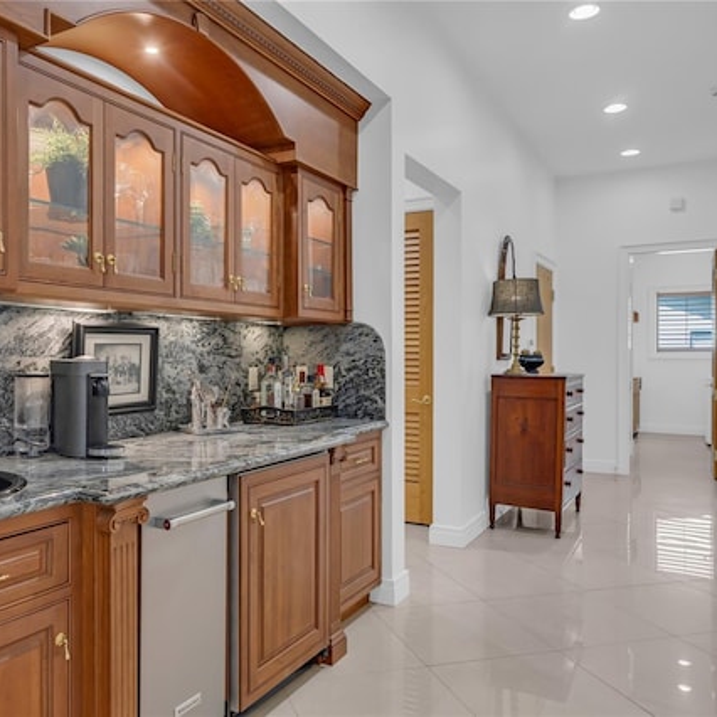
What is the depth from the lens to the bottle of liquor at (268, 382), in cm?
332.6
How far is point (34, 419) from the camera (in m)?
2.18
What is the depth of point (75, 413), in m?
2.19
